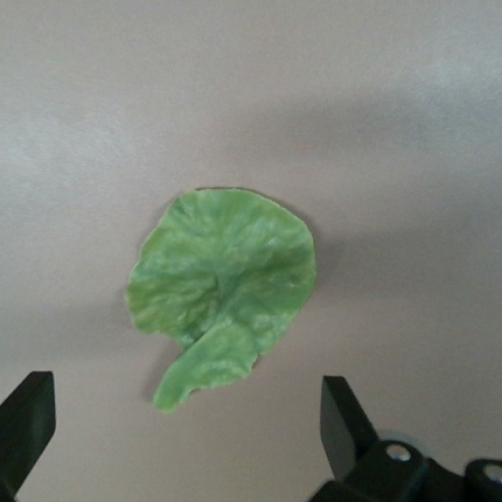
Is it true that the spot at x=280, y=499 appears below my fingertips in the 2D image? yes
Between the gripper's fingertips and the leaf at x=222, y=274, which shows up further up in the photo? the leaf at x=222, y=274
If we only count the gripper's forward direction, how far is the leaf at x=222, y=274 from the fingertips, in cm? approximately 10.8 centimeters
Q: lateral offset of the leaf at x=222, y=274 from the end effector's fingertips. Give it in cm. right by 1.3 centimeters
